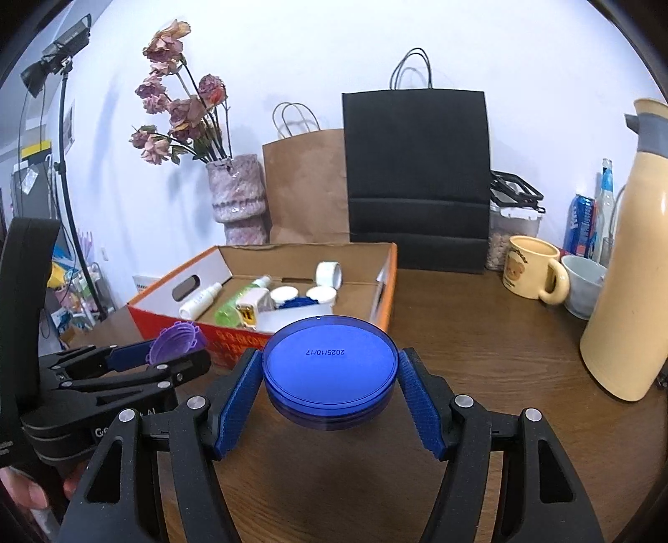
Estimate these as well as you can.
Which lies at a shorter distance from the camera: the spot at (297, 287) or the spot at (264, 445)?
1: the spot at (264, 445) 2: the spot at (297, 287)
Answer:
1
Please tell me the depth of the spot at (456, 459) as seen from the camera.
1: 5cm 2: 2cm
Answer:
1
Say the depth of the spot at (214, 263).
1: 156cm 2: 44cm 3: 23cm 4: 83cm
Answer:
2
Is the spot at (253, 447) in front of the spot at (524, 373), as seen from the camera?
1: Yes 2: No
Answer:
1
How far off is the spot at (345, 250) from whoever took this picture?
1: 39cm 2: 19cm
Answer:
1
What's the straight distance from the spot at (456, 459) over to the spot at (524, 373)?
1: 16cm 2: 33cm 3: 23cm
Answer:
3
What distance is there between the spot at (253, 447) and the spot at (214, 263)?
1: 35cm 2: 65cm 3: 120cm
Answer:
1
